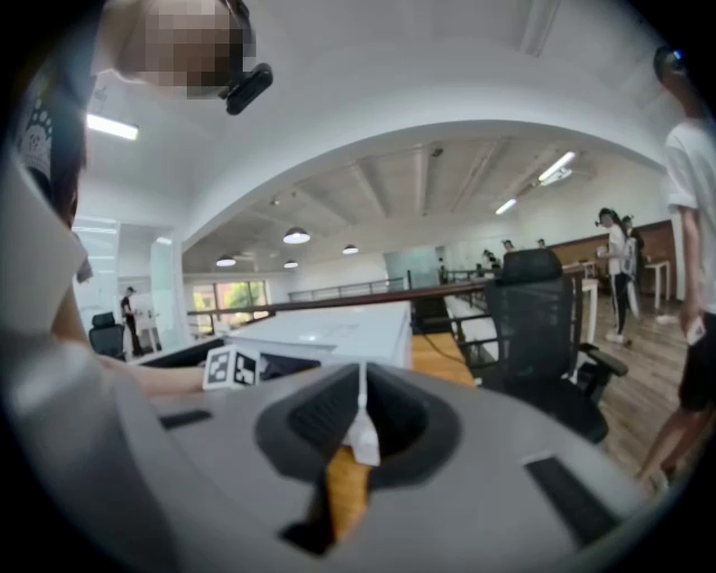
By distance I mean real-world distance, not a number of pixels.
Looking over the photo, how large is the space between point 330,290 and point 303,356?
17.834 feet

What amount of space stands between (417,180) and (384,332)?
4481 millimetres

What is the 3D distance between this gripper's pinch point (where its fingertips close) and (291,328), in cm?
30.7

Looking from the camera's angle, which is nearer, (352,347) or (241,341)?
(352,347)

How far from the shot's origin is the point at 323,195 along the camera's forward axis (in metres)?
3.906

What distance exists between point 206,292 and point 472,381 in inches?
250.03

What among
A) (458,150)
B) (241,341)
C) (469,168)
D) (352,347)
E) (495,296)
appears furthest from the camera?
(469,168)

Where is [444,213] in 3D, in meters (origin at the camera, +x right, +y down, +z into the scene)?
(2.753, -2.245, 4.935)

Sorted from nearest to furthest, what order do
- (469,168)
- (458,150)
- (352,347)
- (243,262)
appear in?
(352,347)
(458,150)
(469,168)
(243,262)

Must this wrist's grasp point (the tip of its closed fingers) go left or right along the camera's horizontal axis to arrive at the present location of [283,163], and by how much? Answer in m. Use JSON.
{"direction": "left", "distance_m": 0.684}

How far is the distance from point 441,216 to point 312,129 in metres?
4.932

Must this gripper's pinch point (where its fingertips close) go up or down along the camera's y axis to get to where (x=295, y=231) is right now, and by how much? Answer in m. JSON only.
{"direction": "up", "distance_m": 1.074}

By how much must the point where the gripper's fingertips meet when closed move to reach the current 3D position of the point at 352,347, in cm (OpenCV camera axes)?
(-0.3, 4.1, 12.5)

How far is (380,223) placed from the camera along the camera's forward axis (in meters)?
5.410

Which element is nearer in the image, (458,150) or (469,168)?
(458,150)

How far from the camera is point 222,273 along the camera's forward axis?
436.6 centimetres

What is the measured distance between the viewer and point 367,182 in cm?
358.0

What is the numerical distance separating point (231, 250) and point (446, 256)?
684.6 cm

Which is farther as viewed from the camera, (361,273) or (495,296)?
(361,273)

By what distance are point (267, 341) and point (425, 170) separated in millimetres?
4204

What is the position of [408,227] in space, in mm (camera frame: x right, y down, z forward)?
(1585, -1768, 5220)

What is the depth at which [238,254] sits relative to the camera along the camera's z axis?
472.2 cm

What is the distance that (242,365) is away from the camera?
0.226 m

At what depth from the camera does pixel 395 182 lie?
3762mm

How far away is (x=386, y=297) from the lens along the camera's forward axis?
112.7 centimetres

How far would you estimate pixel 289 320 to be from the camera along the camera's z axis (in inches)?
17.92

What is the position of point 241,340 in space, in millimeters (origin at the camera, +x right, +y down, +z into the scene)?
(-273, 135, 329)
